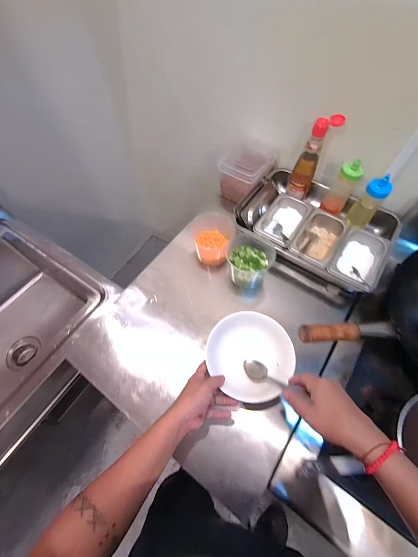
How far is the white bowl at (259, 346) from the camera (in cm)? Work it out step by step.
Endpoints: (250, 311), (250, 405)
Physical size ≈ 19.5 cm
Apparent size = 405 - 311 = 94 px
Focal length ≈ 240 px
Distance = focal length × physical size / apparent size = 240 × 19.5 / 94 = 49.8 cm
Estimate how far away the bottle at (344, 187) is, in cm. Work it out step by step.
Endpoints: (358, 159), (328, 213)
Physical size ≈ 16.4 cm
Apparent size = √((358 - 328)² + (213 - 159)²) = 62 px
Distance = focal length × physical size / apparent size = 240 × 16.4 / 62 = 63.5 cm
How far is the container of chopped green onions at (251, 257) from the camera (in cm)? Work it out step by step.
Endpoints: (260, 239), (235, 287)
Physical size ≈ 13.9 cm
Apparent size = √((260 - 235)² + (287 - 239)²) = 54 px
Distance = focal length × physical size / apparent size = 240 × 13.9 / 54 = 61.8 cm
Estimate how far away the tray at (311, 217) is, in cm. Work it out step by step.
Endpoints: (237, 205), (385, 267)
Physical size ≈ 45.4 cm
Apparent size = √((385 - 237)² + (267 - 205)²) = 160 px
Distance = focal length × physical size / apparent size = 240 × 45.4 / 160 = 68.1 cm
